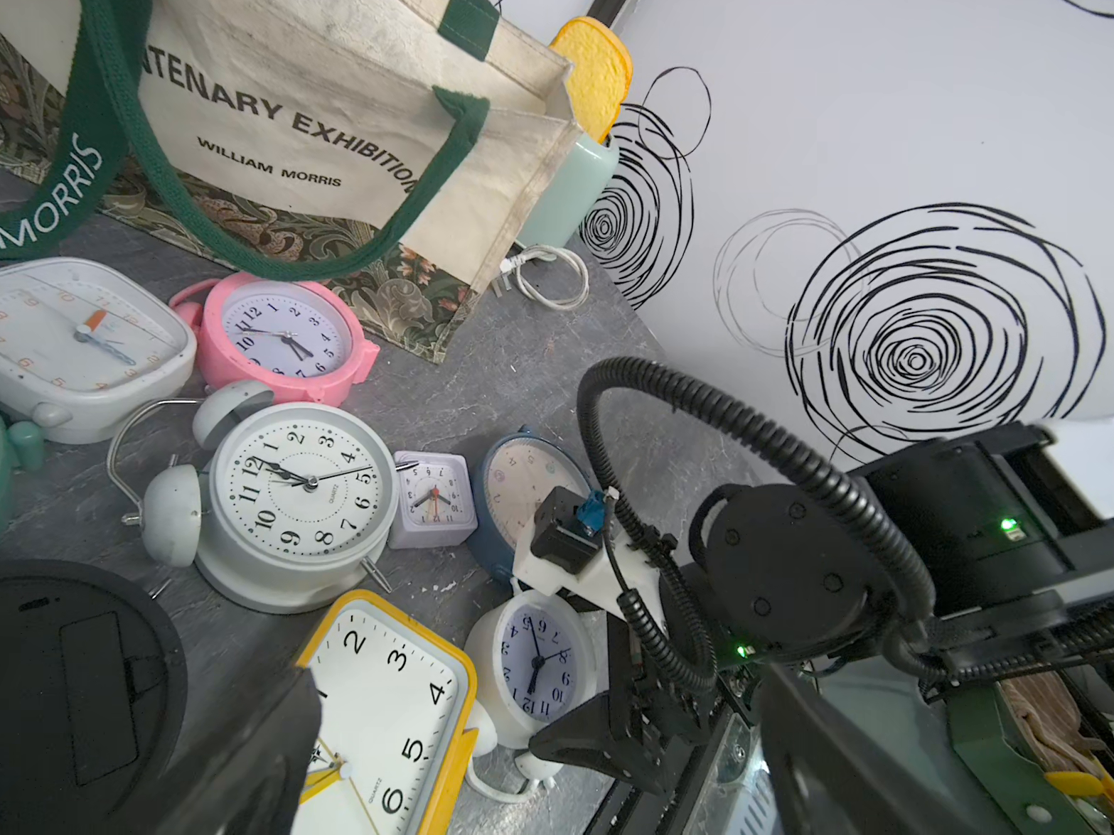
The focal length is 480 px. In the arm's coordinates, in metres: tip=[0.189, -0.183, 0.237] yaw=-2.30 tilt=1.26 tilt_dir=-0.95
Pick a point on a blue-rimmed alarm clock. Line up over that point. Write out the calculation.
Blue-rimmed alarm clock: at (527, 466)
Where the gripper would land: (308, 779)
Error right in the picture ~ 0.123 m
Error up in the picture ~ 0.218 m
Picture right, in the arm's axes = (cos(yaw), sin(yaw)) = (cos(-2.30), sin(-2.30)) = (-0.666, -0.746)
Picture up, in the arm's axes = (-sin(yaw), cos(yaw)) = (0.746, -0.666)
Move = error right * picture right + error up * picture up = 0.123 * (-0.666, -0.746) + 0.218 * (0.746, -0.666) = (0.081, -0.237) m
New position = tip + move = (0.189, -0.183) + (0.081, -0.237) = (0.270, -0.420) m
Distance to move = sqrt(0.081**2 + (-0.237)**2) = 0.250 m
Lined up before the move (within 0.02 m)? 0.250 >= 0.02, so no
